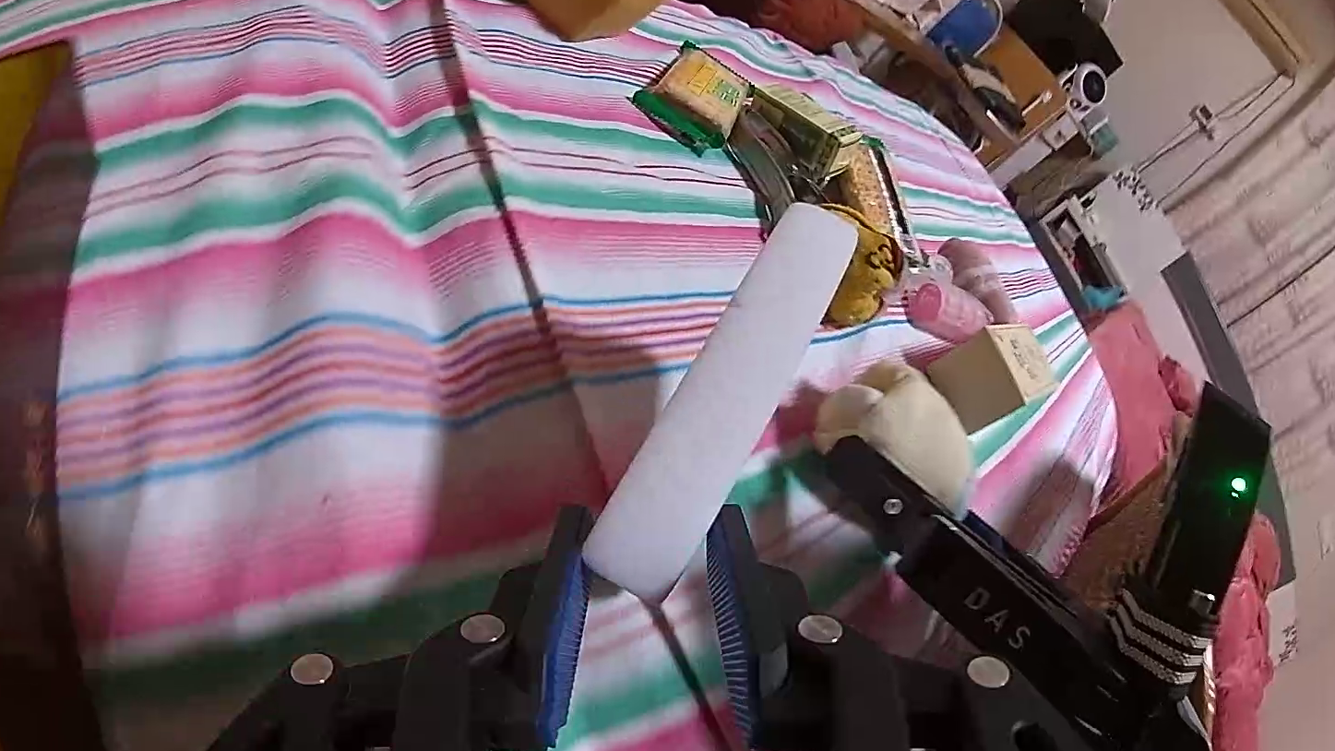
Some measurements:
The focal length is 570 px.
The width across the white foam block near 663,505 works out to 1.9 cm.
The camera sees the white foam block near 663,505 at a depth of 10.4 cm.
